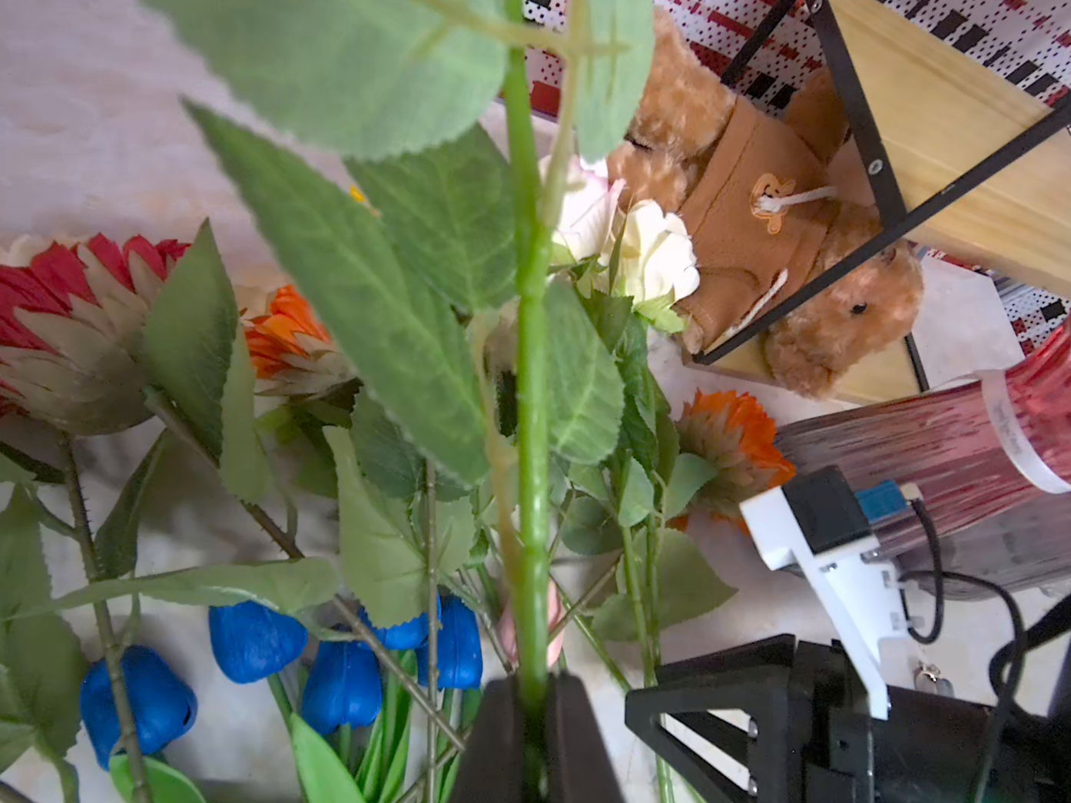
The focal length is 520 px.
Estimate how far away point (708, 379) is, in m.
0.419
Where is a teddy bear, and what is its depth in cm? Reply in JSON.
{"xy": [730, 165], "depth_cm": 36.1}
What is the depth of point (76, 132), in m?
0.291
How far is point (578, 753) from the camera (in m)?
0.073
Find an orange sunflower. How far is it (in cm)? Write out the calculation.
Position in the image: (300, 361)
Edges: (263, 315), (318, 394)
Span in the image = √((318 − 263)² + (394 − 315)²) = 96 px
Actual span ≈ 4.1 cm
Distance from the camera = focal length × actual span ÷ span in the image = 520 × 4.1 ÷ 96 = 22.2 cm
